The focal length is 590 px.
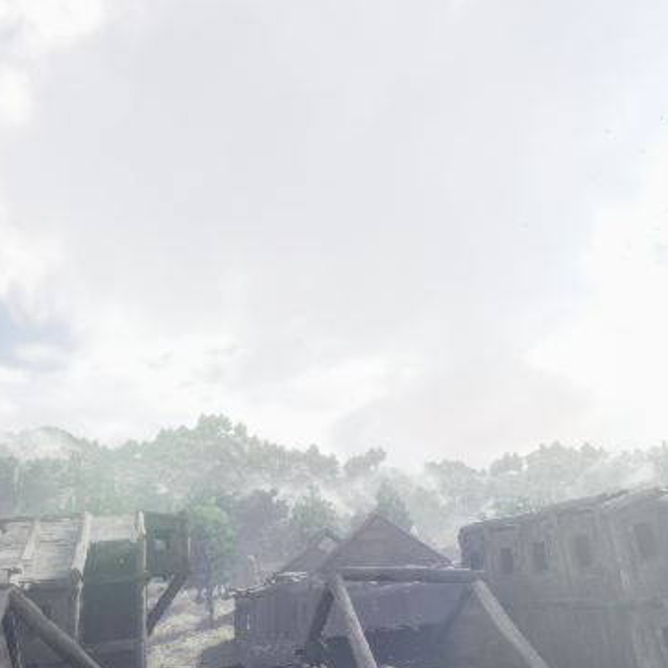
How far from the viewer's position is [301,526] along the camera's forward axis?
59.0 meters

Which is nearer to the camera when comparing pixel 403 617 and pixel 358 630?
pixel 358 630

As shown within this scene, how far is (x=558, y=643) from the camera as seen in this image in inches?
728

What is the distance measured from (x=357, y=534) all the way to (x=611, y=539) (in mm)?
18321

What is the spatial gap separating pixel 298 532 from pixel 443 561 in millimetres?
27610

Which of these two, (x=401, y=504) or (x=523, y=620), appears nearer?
(x=523, y=620)

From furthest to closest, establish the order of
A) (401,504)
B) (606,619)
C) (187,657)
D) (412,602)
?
1. (401,504)
2. (187,657)
3. (412,602)
4. (606,619)

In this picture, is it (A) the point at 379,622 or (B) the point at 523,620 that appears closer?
(B) the point at 523,620

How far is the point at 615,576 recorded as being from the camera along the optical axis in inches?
647

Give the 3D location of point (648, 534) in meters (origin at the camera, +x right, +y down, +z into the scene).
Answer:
(9.71, 6.31, 17.39)

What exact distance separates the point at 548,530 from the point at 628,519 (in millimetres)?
3026

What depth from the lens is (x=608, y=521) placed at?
1699 centimetres

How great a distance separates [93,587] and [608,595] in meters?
23.2

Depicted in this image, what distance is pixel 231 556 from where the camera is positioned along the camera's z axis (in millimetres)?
47114

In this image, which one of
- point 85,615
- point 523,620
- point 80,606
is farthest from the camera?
point 85,615

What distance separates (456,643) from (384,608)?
1259 cm

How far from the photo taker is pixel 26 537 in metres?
27.1

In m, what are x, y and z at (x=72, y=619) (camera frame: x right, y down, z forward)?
(-10.27, 11.57, 23.71)

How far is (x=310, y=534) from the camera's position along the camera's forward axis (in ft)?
191

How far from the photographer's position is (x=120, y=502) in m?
50.2

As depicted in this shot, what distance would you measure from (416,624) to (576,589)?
5956 mm

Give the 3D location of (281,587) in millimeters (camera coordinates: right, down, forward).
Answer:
(-2949, 15247, 34401)

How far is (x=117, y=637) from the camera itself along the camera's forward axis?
27787 millimetres
